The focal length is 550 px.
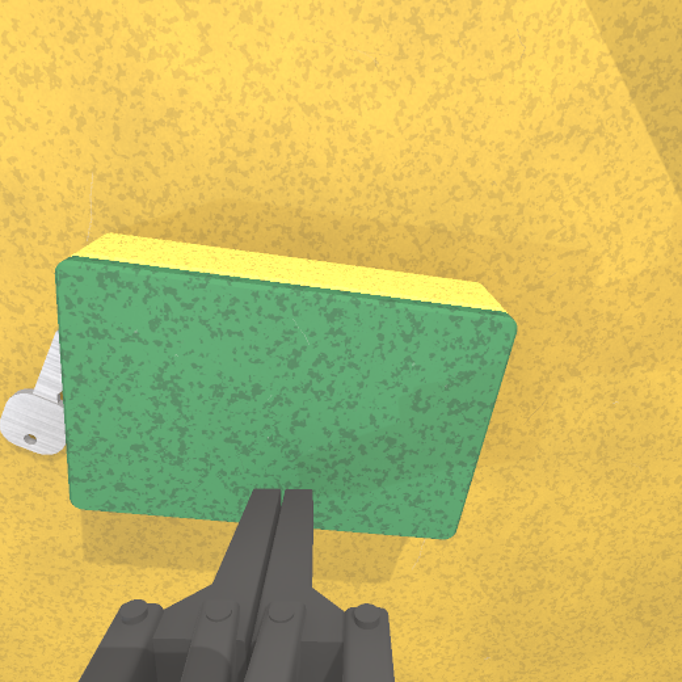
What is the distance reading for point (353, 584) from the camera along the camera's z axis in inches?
8.35

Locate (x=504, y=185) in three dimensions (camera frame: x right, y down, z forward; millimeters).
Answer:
(46, -44, 154)

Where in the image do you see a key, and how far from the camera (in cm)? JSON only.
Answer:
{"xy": [38, 409], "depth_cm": 17.2}

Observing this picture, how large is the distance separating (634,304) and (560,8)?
87 millimetres

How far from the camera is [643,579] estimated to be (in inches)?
8.58

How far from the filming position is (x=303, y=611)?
0.10 metres

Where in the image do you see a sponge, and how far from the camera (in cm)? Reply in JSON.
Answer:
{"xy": [273, 384], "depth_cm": 14.0}

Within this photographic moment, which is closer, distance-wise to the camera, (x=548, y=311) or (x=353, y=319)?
(x=353, y=319)

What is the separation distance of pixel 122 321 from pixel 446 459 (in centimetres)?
9.2

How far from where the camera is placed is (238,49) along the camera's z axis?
5.42 inches

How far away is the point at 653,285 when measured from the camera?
16.8 cm

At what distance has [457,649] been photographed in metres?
0.23

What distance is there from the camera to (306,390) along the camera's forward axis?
141mm

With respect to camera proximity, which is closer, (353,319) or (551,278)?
(353,319)

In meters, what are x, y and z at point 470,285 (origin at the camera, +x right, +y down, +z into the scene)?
(0.037, -0.016, 0.158)

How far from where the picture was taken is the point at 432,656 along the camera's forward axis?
0.23 metres

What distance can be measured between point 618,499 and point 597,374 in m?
0.06

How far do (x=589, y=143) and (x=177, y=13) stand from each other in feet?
0.37

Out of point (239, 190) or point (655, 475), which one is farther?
point (655, 475)
